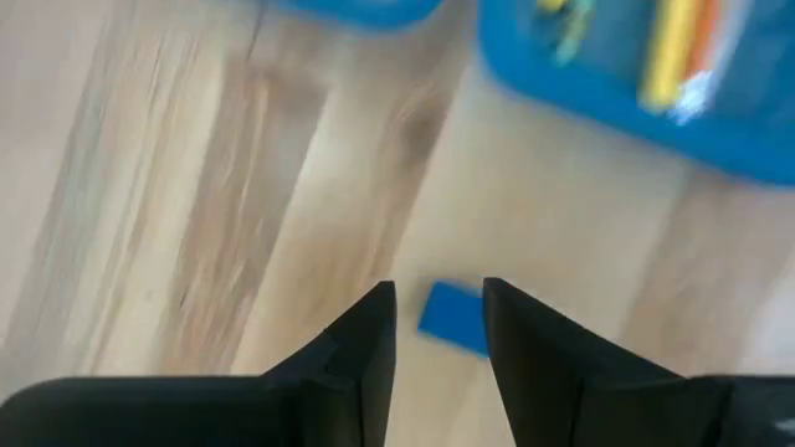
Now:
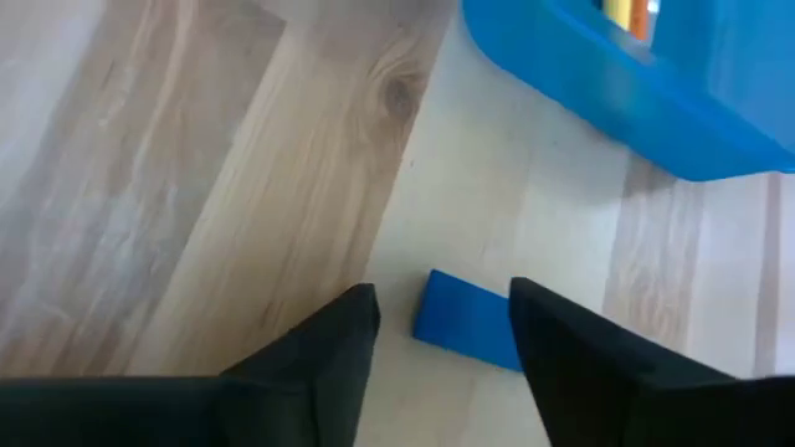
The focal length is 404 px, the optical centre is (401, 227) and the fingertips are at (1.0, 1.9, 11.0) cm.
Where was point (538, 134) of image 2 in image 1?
[569, 148]
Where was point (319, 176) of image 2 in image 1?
[352, 213]
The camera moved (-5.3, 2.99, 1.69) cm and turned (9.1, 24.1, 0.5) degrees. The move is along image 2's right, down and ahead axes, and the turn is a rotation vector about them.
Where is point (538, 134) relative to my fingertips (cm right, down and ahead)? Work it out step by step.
In image 1: (569, 148)
Lens distortion: small
Without the rotation = (569, 148) rotated by (-9.1, -24.1, -0.5) degrees = (388, 217)
Parallax in x = 388 - 538 = -150 px
Pixels from centre = 388 - 401 = -13 px
Depth = (focal length * move right - pixels from centre * move ahead) / parallax = (404 * (-5.3) - (-13) * 1.69) / (-150) = (-2141.2 - (-21.97)) / (-150) = -2119.23 / (-150) = 14.1 cm
Right of the camera = (x - centre x) * depth / focal length = (538 - 401) * 14.1 / 404 = 4.8 cm
Down from the camera = (y - centre y) * depth / focal length = (134 - 227) * 14.1 / 404 = -3.2 cm
Offset = (right, down, depth) - fingertips = (4.8, -3.2, 14.1) - (1.0, 1.9, 11.0) = (3.8, -5.1, 3.1) cm
Between the fingers? no
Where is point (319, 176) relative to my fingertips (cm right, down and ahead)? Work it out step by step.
In image 1: (352, 213)
Lens distortion: small
Without the rotation = (352, 213) rotated by (-9.1, -24.1, -0.5) degrees = (157, 283)
Parallax in x = 157 - 319 = -162 px
Pixels from centre = 157 - 401 = -244 px
Depth = (focal length * move right - pixels from centre * move ahead) / parallax = (404 * (-5.3) - (-244) * 1.69) / (-162) = (-2141.2 - (-412.36)) / (-162) = -1728.84 / (-162) = 10.7 cm
Right of the camera = (x - centre x) * depth / focal length = (319 - 401) * 10.7 / 404 = -2.2 cm
Down from the camera = (y - centre y) * depth / focal length = (176 - 227) * 10.7 / 404 = -1.4 cm
Offset = (right, down, depth) - fingertips = (-2.2, -1.4, 10.7) - (1.0, 1.9, 11.0) = (-3.2, -3.3, -0.3) cm
Between the fingers? no
